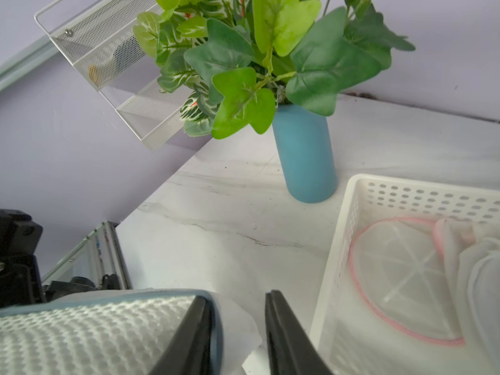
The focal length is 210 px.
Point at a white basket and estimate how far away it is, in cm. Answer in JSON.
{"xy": [360, 345], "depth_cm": 28.2}
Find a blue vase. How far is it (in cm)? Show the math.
Position in the image: (302, 137)
Edges: (279, 157), (331, 147)
Size in pixels = sqrt((331 - 279)**2 + (157 - 147)**2) = 53 px
Physical size ~ 8.6 cm
Depth = focal length * physical size / size in pixels = 210 * 8.6 / 53 = 34.1 cm
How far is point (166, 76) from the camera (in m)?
0.222
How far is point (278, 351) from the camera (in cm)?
7.2
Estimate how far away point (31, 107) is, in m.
0.466
